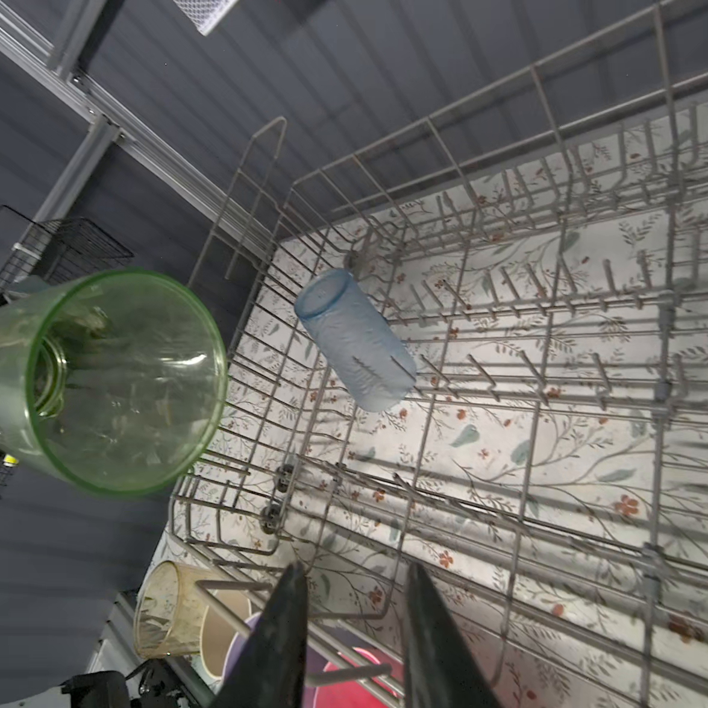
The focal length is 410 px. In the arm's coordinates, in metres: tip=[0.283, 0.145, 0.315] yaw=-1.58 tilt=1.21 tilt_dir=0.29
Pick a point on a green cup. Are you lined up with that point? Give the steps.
Green cup: at (124, 367)
Where the gripper would land if lowered vertically: (613, 640)
Offset right in the picture ≈ -0.115 m
Offset up in the picture ≈ 0.093 m
Picture right, in the arm's axes = (cos(yaw), sin(yaw)) = (cos(-1.58), sin(-1.58)) = (-0.009, -1.000)
Picture up, in the arm's axes = (-sin(yaw), cos(yaw)) = (1.000, -0.009)
Move = offset right * picture right + offset up * picture up = -0.115 * (-0.009, -1.000) + 0.093 * (1.000, -0.009) = (0.094, 0.114) m
Goal = tip + move = (0.283, 0.145) + (0.094, 0.114) = (0.377, 0.259) m
Length of the move = sqrt(0.094^2 + 0.114^2) = 0.148 m
Lined up (within 0.02 m)? 0.148 >= 0.02, so no
